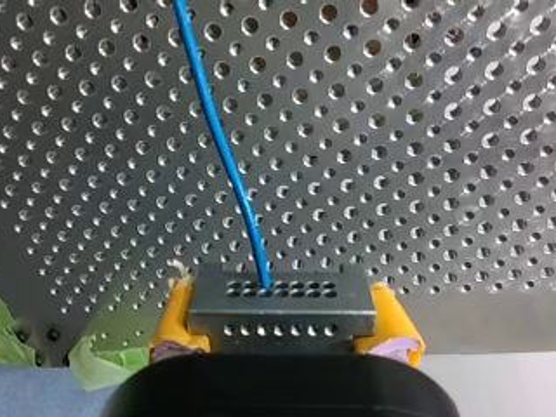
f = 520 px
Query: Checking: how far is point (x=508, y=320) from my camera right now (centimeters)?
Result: Approx. 36.8 cm
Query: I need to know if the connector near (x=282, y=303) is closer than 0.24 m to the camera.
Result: Yep
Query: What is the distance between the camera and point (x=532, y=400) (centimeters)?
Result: Approx. 42.0 cm
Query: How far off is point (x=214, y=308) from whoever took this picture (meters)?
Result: Approx. 0.123 m
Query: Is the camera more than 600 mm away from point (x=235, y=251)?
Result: Nope
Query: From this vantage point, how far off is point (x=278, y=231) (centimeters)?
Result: Approx. 34.7 cm
